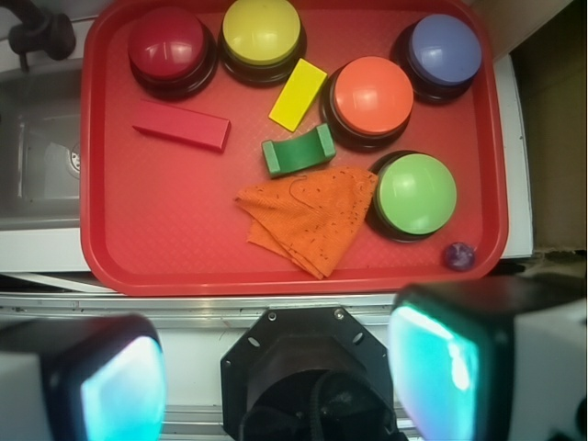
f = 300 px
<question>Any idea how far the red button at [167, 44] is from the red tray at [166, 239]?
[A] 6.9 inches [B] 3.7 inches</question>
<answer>[A] 6.9 inches</answer>
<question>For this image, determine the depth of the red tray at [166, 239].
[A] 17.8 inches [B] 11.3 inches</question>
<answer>[B] 11.3 inches</answer>
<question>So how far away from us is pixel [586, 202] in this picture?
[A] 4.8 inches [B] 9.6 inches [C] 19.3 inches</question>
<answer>[B] 9.6 inches</answer>
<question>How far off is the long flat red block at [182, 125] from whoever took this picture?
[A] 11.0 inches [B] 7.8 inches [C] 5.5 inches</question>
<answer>[A] 11.0 inches</answer>
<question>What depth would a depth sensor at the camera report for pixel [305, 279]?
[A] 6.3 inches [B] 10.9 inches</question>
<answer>[B] 10.9 inches</answer>
